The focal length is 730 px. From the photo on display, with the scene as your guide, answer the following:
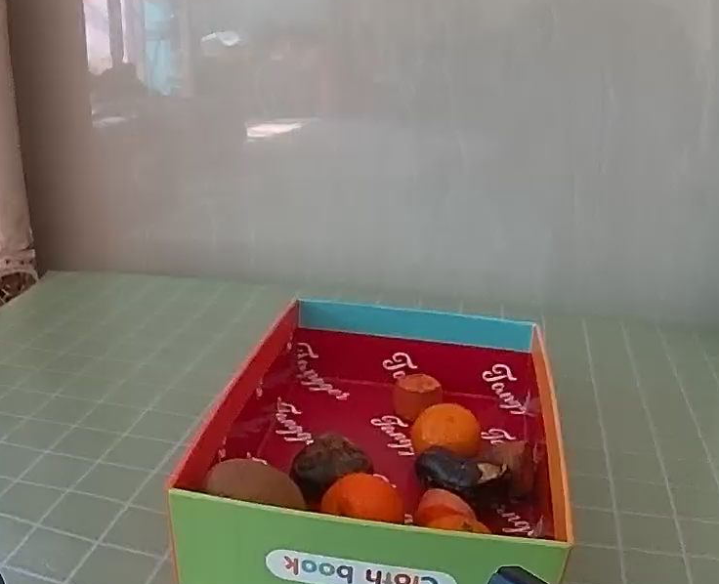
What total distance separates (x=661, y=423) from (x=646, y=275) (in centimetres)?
21.6

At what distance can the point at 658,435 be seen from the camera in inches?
17.26

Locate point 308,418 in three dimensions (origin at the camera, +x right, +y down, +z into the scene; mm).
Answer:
(-31, 76, 436)

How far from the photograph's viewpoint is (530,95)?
24.19 inches

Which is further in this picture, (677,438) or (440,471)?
(677,438)

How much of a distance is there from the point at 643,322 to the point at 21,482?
0.52m

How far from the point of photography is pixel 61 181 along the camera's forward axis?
73.5 centimetres

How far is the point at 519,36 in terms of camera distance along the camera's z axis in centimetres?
60.2

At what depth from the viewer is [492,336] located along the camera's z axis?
0.46m

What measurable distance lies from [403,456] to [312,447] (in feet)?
0.21

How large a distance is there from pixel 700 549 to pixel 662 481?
0.06 metres

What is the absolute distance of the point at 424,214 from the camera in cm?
66.6

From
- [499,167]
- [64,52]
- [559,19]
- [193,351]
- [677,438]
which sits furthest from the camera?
[64,52]

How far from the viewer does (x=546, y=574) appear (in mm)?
251

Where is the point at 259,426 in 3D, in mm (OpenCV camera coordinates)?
(-55, 74, 398)

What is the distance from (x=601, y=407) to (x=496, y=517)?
0.17 m

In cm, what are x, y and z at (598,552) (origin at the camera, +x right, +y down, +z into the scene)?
(12.1, 12.2, 32.9)

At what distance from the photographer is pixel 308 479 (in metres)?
0.35

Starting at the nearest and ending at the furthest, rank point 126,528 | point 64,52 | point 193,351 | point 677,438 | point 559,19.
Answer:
point 126,528 → point 677,438 → point 193,351 → point 559,19 → point 64,52

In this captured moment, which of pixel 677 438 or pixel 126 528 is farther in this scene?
pixel 677 438

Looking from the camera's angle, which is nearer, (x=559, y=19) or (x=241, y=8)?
(x=559, y=19)

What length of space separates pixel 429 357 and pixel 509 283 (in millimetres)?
222

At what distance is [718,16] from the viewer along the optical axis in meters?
0.55
